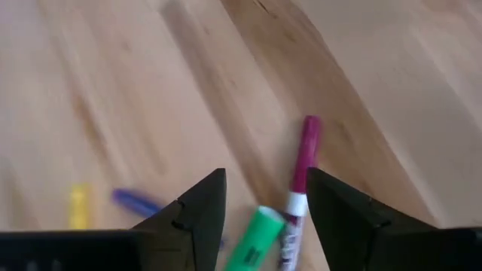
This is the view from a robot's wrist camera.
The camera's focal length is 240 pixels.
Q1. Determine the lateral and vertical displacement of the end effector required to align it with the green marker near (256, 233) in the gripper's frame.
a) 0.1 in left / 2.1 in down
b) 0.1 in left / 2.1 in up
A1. a) 0.1 in left / 2.1 in down

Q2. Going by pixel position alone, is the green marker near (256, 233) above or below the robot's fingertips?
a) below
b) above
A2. a) below

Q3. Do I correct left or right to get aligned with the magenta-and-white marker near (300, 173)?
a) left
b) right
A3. b) right

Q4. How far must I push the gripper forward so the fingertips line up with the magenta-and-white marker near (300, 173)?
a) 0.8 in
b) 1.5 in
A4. b) 1.5 in

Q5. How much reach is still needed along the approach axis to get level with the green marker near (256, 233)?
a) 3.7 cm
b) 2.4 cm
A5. b) 2.4 cm

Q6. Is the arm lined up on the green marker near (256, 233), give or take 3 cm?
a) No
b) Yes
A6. a) No

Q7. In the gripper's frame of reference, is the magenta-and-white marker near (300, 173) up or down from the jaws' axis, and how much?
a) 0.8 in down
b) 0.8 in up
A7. a) 0.8 in down

